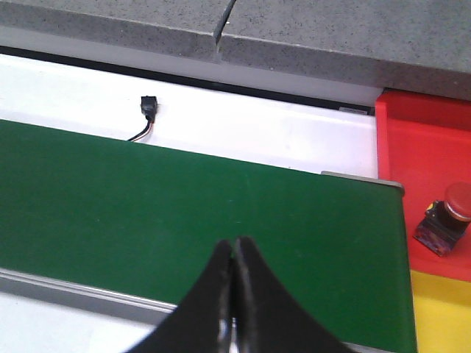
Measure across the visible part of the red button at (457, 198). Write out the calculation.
True size ≈ 3.1 cm
Edges: (457, 182), (457, 214)
Size in the image = 214 − 182 = 32 px
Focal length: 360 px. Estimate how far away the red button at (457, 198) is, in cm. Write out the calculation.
Depth = focal length × true size ÷ size in the image = 360 × 3.1 ÷ 32 = 34.9 cm
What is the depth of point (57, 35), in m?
0.516
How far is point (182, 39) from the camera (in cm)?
46.3
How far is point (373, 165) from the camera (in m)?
0.447
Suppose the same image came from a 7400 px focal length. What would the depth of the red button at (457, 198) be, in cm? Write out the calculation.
Depth = focal length × true size ÷ size in the image = 7400 × 3.1 ÷ 32 = 716.9 cm
